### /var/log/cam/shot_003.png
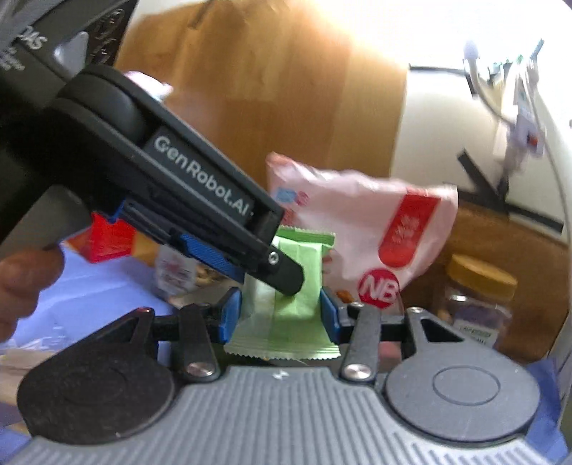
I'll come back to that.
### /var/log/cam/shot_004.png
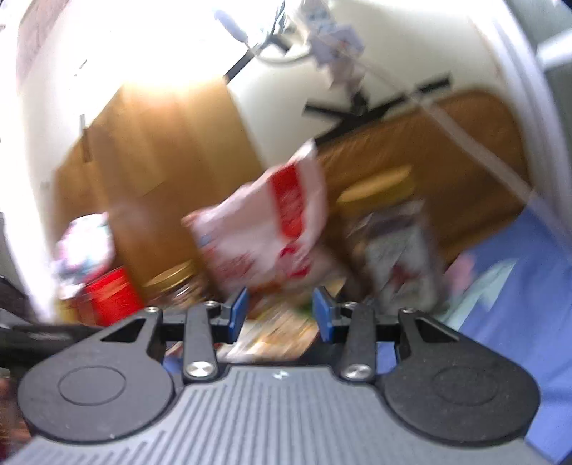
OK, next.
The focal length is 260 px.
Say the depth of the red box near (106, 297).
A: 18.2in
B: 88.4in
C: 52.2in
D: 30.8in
A
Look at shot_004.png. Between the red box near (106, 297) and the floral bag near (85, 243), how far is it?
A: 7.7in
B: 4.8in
B
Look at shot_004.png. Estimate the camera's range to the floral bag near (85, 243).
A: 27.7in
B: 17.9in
B
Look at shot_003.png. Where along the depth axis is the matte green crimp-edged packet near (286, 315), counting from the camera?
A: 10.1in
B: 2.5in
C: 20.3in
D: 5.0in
D
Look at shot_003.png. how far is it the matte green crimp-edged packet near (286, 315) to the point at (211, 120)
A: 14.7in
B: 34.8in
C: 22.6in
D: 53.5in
A
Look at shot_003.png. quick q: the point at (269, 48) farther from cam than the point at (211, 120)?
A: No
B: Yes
A
